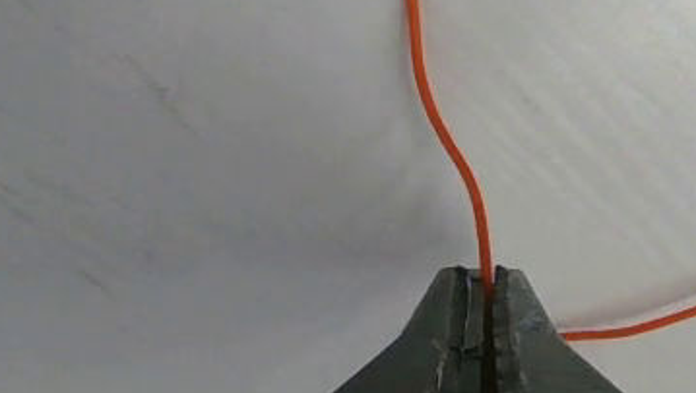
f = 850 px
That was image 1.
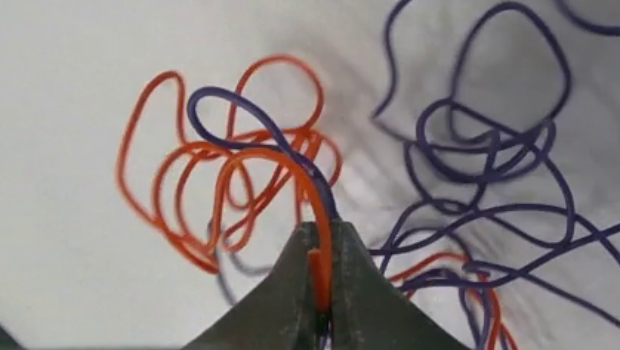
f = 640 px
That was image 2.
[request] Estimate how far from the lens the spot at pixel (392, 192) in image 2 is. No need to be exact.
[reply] Estimated at 19 cm.
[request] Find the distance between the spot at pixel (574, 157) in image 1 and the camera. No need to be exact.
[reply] I'd estimate 15 cm.
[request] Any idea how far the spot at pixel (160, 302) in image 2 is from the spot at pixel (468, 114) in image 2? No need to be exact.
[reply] 17 cm
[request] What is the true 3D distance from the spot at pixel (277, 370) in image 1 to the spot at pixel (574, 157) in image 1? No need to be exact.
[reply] Best guess: 7 cm.
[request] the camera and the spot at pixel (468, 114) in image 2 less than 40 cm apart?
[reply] Yes.
